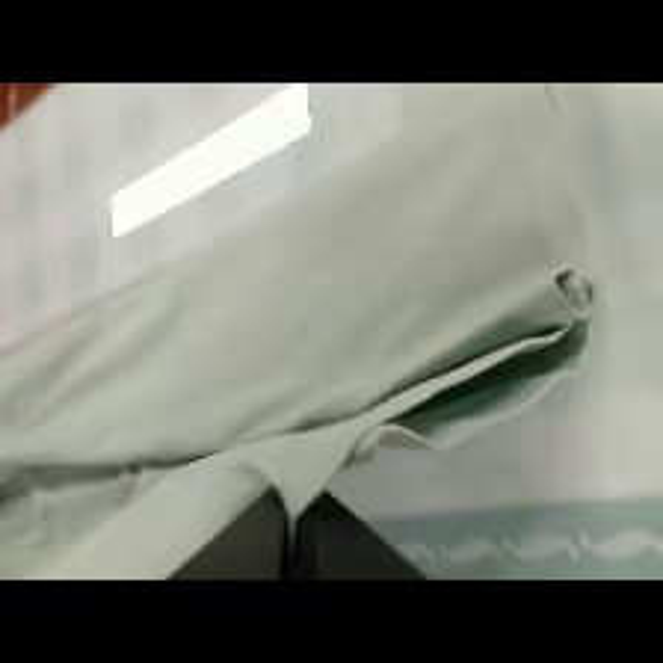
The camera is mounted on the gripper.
| farther from camera (the surface at (578, 306) vs the surface at (131, 267)) | surface at (131, 267) |
| the surface at (119, 134) / the surface at (578, 306) distance (mm) | 366 |
| the surface at (519, 377) z distance from camera (mm) | 305 |
| deeper of the surface at (309, 122) and the surface at (498, 235) | surface at (309, 122) |
| distance from camera to the surface at (522, 303) (mm) | 304 |
| the surface at (119, 134) depth (mm) | 512 |
